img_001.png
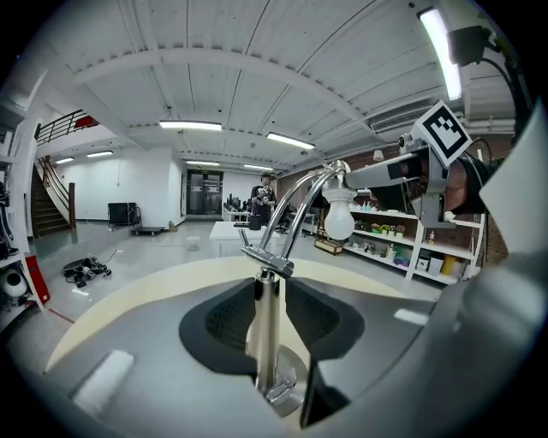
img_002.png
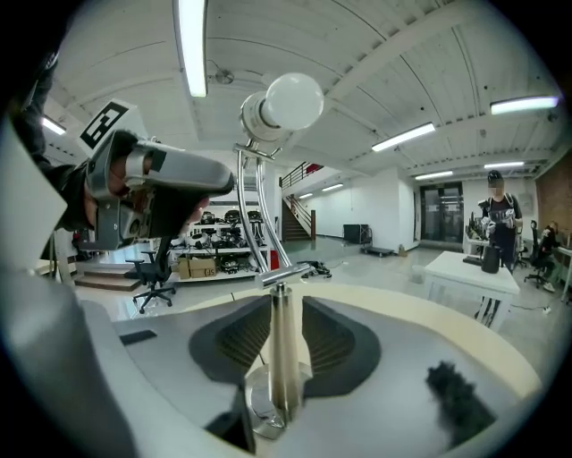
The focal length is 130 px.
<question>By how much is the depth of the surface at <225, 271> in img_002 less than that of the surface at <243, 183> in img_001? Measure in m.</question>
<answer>2.92</answer>
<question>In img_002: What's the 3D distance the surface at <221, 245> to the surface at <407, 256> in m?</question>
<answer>5.00</answer>
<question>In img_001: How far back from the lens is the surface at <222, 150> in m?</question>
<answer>4.30</answer>
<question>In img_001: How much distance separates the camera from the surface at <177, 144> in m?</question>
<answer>3.37</answer>
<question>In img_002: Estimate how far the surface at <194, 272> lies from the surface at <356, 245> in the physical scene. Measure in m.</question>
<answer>4.37</answer>
